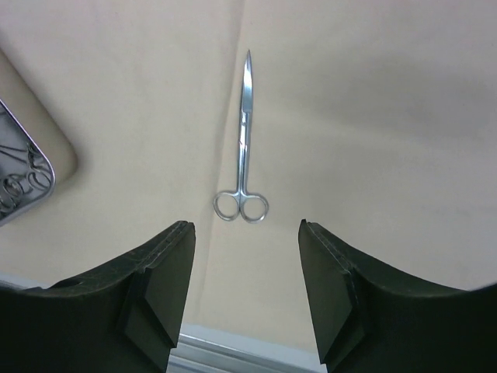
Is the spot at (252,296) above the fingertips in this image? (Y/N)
N.

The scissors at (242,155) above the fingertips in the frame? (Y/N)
Y.

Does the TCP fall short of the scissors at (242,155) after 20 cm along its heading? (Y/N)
N

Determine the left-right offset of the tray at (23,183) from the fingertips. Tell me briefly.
24.6 cm to the left, roughly.

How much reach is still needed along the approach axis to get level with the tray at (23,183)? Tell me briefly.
Approx. 13.8 cm.

